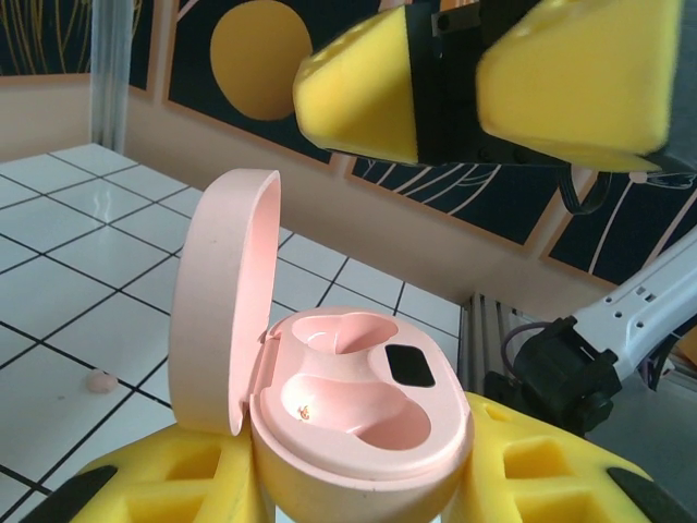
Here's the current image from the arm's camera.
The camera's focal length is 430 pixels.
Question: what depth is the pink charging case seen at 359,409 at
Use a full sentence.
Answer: In this image, the depth of the pink charging case seen at 359,409 is roughly 7.8cm.

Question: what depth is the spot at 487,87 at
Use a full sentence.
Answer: In this image, the depth of the spot at 487,87 is roughly 8.6cm.

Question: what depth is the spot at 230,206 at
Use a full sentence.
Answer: In this image, the depth of the spot at 230,206 is roughly 6.6cm.

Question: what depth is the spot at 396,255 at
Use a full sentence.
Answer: In this image, the depth of the spot at 396,255 is roughly 76.5cm.

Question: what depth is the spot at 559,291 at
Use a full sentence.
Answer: In this image, the depth of the spot at 559,291 is roughly 72.3cm.

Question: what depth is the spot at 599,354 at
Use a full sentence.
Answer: In this image, the depth of the spot at 599,354 is roughly 38.2cm.

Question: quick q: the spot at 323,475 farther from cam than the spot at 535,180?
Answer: Nope.

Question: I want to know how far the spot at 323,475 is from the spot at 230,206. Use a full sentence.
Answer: From the spot at 323,475 to the spot at 230,206 it is 4.2cm.

